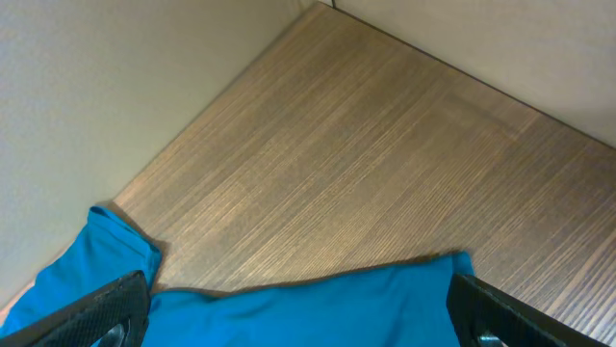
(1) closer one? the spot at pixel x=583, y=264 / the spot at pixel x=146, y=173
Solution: spot at pixel x=583, y=264
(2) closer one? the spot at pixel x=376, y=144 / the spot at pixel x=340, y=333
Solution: spot at pixel x=340, y=333
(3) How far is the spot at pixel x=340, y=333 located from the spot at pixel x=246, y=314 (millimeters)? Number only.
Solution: 114
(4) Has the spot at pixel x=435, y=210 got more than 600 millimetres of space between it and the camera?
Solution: no
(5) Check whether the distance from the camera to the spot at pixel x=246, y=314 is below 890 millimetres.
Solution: yes
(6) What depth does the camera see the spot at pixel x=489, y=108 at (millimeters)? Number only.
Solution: 384
